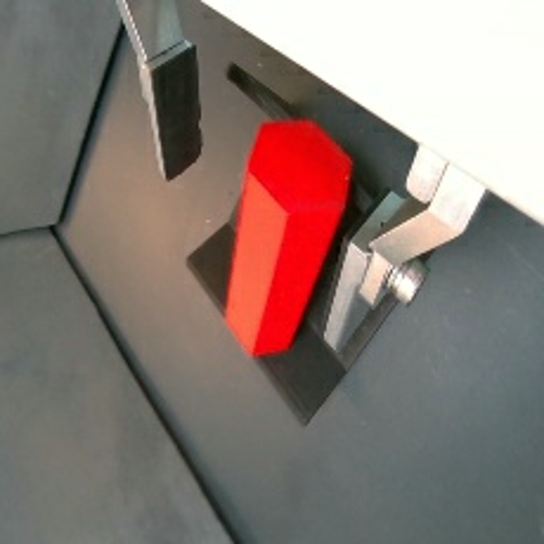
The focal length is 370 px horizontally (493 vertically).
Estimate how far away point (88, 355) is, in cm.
35.5
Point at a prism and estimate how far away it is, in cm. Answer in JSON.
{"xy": [282, 230], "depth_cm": 16.0}
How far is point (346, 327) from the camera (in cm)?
12.4
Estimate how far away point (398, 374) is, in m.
0.231
